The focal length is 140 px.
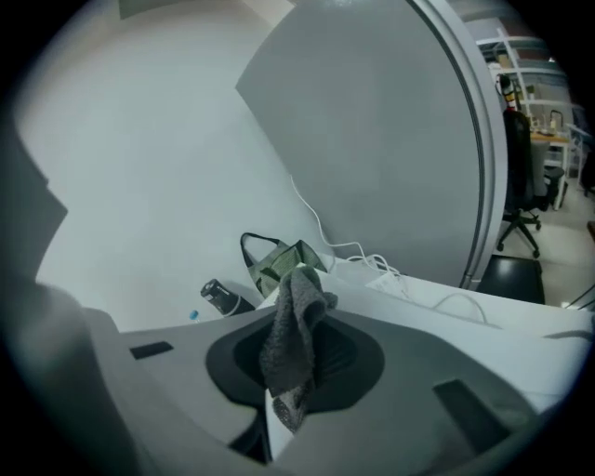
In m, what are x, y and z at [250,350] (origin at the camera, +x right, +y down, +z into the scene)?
(-0.026, 0.063, 0.063)

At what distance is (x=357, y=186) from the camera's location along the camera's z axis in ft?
1.153

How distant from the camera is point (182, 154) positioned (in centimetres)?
35.3

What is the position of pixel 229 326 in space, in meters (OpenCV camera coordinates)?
(-0.039, 0.051, 0.067)

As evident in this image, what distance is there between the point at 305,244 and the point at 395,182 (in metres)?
0.323

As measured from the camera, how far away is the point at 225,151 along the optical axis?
42.6 cm

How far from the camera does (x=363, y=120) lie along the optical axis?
233 millimetres

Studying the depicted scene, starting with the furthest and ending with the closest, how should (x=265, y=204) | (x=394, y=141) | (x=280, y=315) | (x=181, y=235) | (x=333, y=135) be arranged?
(x=265, y=204) → (x=181, y=235) → (x=333, y=135) → (x=394, y=141) → (x=280, y=315)

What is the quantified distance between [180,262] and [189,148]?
1.285 feet

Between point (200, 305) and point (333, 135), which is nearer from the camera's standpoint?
point (333, 135)

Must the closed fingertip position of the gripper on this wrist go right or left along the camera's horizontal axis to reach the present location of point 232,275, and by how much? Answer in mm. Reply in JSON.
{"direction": "left", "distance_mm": 234}

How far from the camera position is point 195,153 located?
0.376 meters

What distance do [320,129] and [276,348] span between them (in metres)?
0.418

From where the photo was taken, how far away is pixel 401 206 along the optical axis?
307 millimetres

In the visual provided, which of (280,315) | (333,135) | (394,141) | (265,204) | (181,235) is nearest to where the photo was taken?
(280,315)

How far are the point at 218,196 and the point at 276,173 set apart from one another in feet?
0.790

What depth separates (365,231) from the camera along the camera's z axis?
428 mm

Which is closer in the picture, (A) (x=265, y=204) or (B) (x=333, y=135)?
(B) (x=333, y=135)

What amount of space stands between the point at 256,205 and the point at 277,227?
0.119 meters

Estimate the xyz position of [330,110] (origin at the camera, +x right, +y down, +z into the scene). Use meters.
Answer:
(0.075, -0.294, 0.254)

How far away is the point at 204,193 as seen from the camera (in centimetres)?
41.0

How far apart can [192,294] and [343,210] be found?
0.592 metres

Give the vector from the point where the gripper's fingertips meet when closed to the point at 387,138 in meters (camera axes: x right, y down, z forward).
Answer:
(0.195, -0.262, 0.123)

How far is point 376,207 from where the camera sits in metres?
0.353

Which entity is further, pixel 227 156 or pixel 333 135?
pixel 227 156

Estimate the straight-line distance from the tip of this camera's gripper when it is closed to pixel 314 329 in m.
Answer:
0.032

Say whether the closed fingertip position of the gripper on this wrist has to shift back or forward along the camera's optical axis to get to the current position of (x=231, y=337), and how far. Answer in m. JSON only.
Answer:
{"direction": "back", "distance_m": 0.048}
